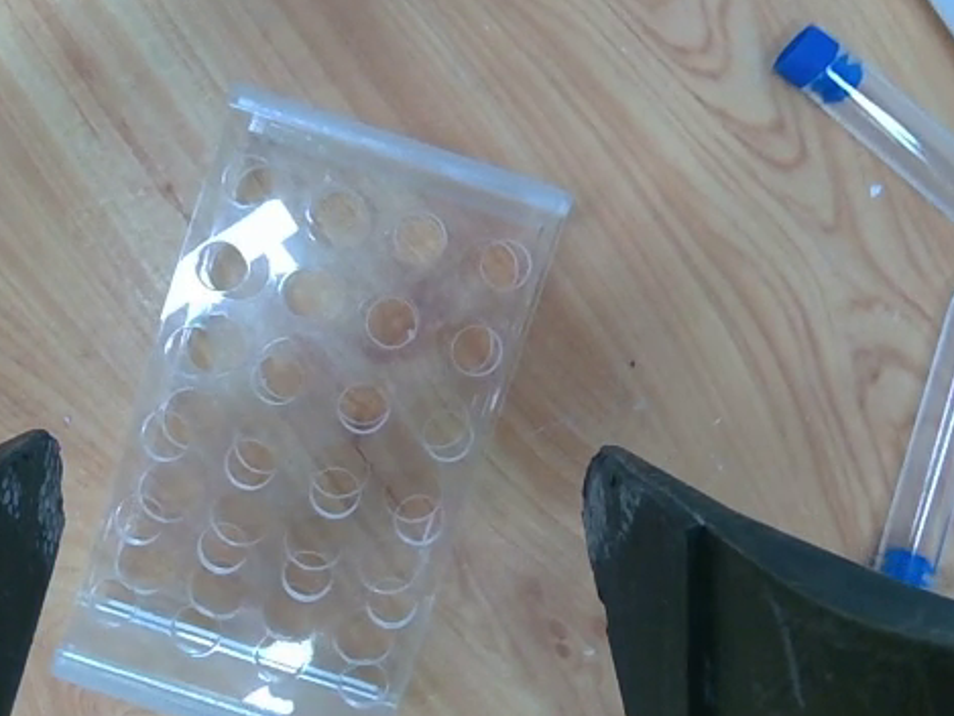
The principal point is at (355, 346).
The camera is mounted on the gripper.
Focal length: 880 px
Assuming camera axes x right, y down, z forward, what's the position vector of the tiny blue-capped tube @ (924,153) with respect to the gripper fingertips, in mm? (143, -65, 60)
